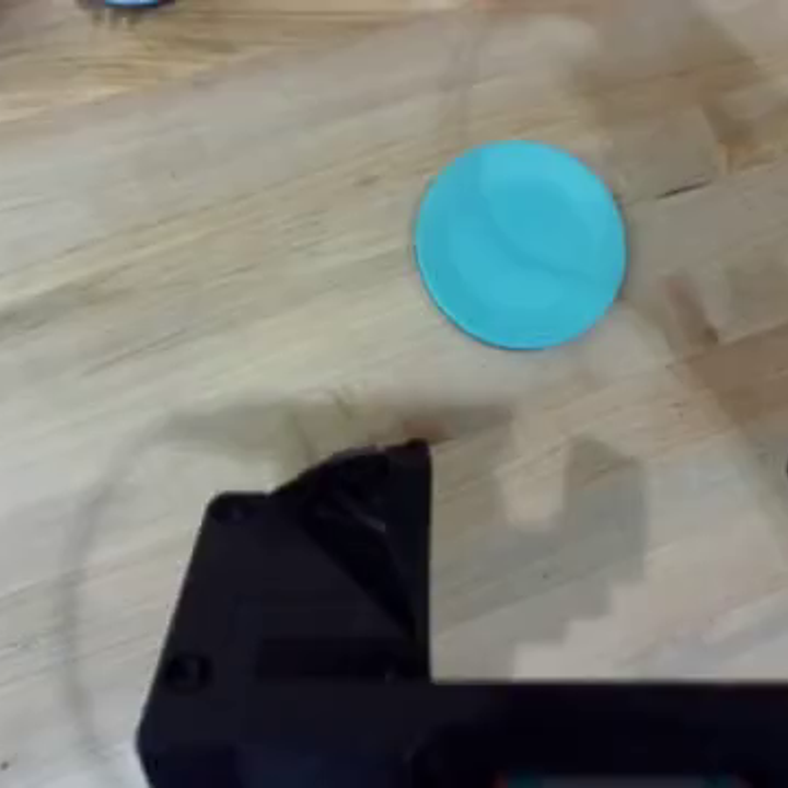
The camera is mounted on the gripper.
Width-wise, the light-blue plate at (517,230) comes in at twelve centimetres.
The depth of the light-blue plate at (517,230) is forty-three centimetres.
